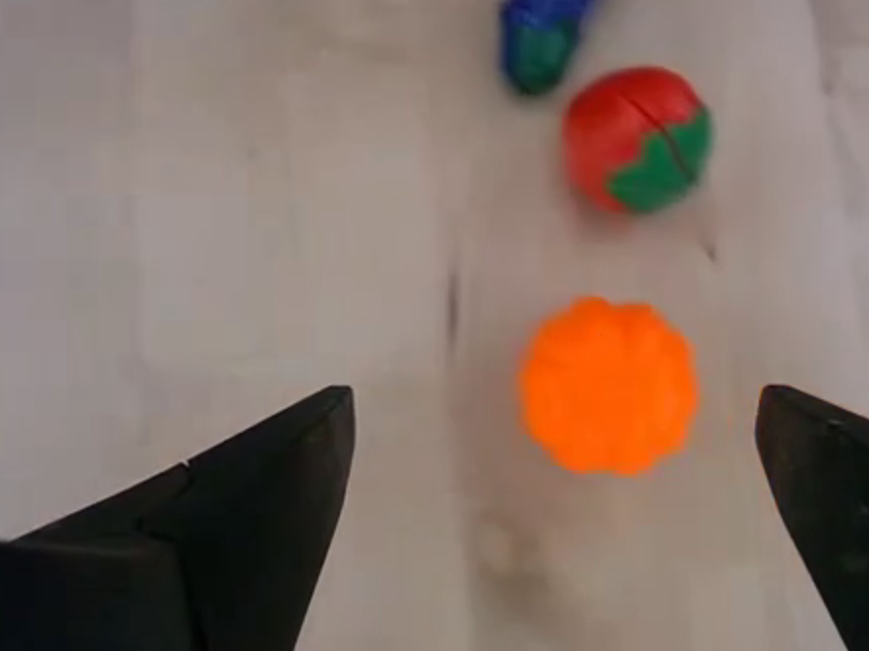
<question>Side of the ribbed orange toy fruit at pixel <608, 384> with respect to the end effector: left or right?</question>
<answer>right</answer>
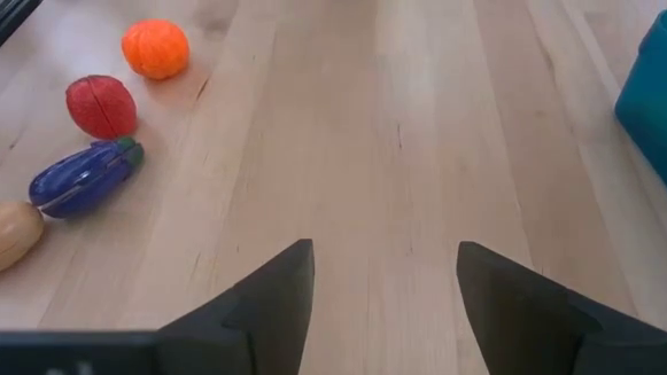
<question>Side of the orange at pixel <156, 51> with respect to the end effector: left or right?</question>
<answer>left</answer>
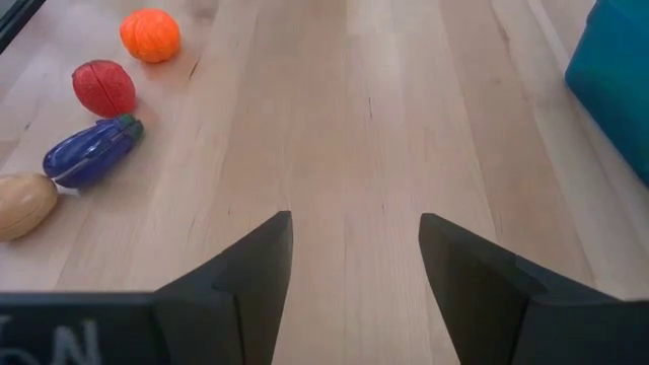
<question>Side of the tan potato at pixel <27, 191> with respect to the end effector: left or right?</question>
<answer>left</answer>
